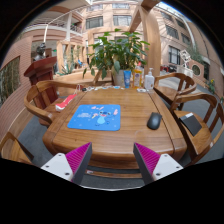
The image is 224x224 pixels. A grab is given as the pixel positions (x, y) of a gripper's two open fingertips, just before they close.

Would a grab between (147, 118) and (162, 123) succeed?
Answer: Yes

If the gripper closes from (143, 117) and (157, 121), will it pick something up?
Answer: No

